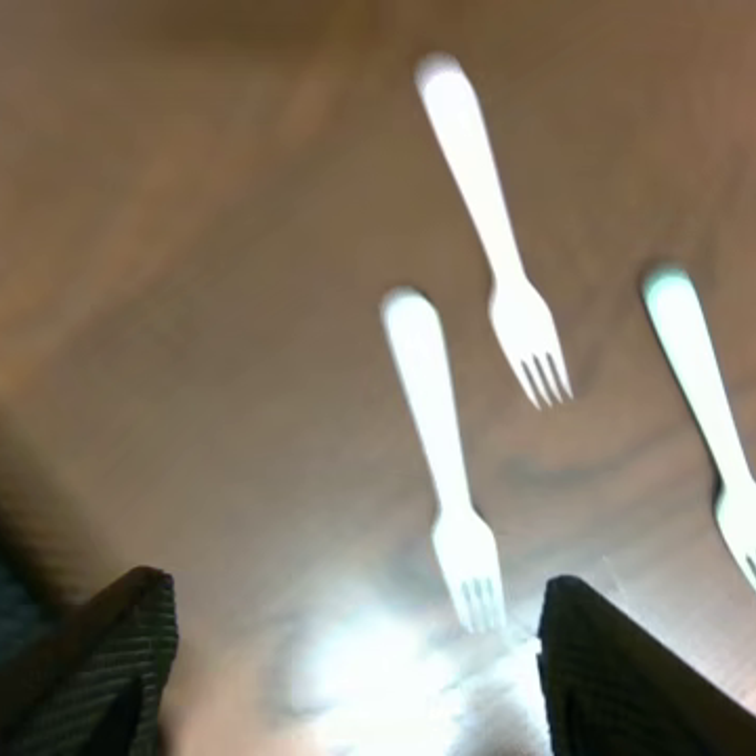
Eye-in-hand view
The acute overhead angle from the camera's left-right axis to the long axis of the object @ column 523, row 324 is 70 deg.
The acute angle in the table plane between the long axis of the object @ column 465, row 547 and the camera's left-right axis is 77 deg.
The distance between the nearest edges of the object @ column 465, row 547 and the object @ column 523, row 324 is 2.3 cm.
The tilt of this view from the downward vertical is 6 deg.
